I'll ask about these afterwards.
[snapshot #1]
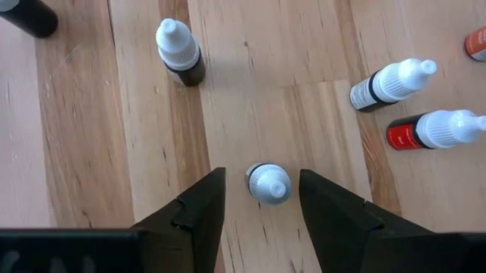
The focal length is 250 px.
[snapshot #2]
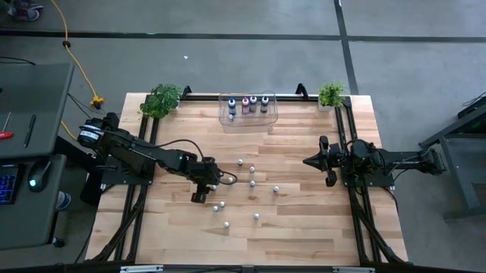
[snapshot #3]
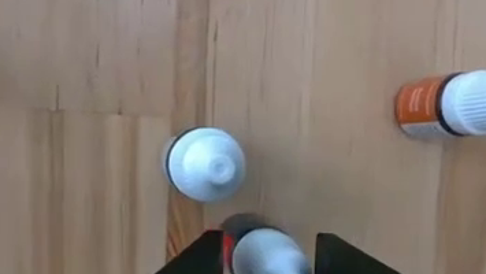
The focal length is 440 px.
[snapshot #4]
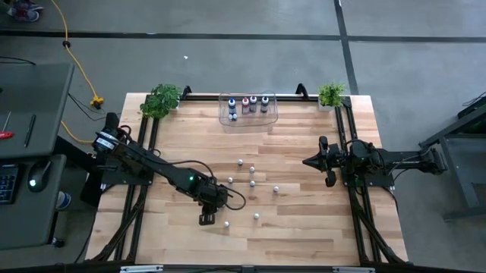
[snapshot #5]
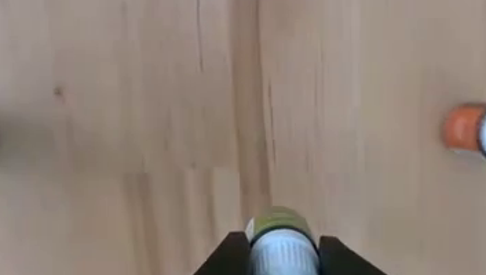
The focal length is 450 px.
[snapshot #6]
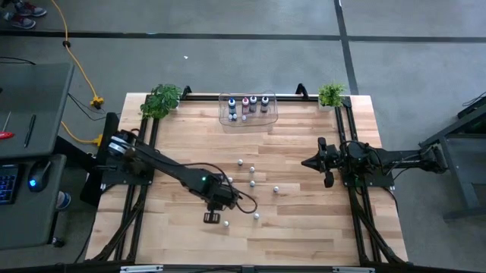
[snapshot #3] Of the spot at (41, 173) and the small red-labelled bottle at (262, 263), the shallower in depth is the small red-labelled bottle at (262, 263).
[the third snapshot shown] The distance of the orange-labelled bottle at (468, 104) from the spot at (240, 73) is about 67 mm.
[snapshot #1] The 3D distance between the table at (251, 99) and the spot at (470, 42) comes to 138 mm.
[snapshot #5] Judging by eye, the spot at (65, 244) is 153 mm from the camera.
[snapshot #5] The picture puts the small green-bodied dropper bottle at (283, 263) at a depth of 89 mm.
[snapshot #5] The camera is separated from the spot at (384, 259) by 160 mm.
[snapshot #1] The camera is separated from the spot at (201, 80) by 142 mm.
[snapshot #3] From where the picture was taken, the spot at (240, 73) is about 144 mm away.
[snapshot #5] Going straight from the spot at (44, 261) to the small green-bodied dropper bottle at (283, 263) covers 102 mm.
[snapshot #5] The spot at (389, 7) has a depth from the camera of 153 mm.
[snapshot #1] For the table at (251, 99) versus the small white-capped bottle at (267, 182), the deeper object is the table.
